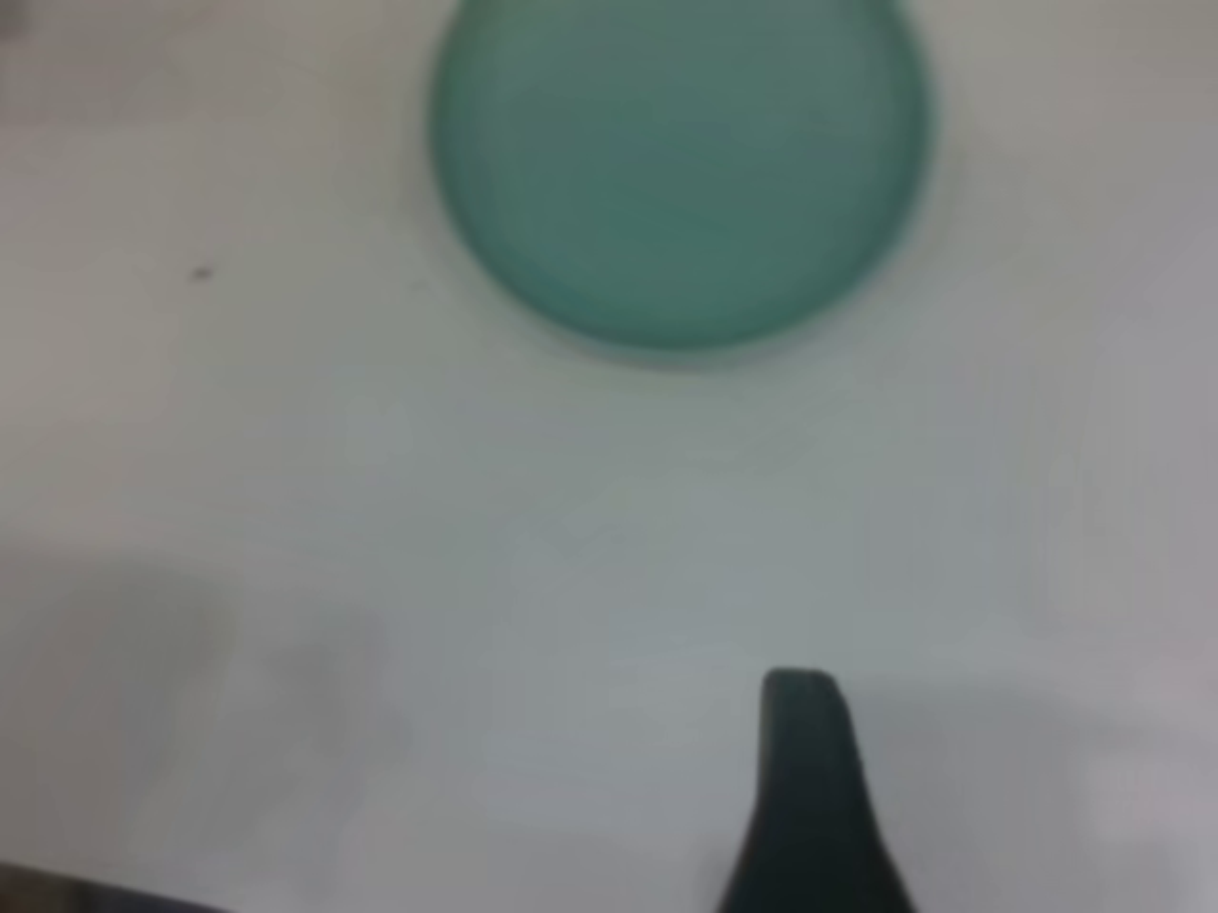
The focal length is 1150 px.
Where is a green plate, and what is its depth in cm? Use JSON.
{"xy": [678, 172], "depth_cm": 48.0}
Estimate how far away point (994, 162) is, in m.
0.471
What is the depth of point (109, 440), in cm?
48.1
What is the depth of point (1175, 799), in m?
0.406
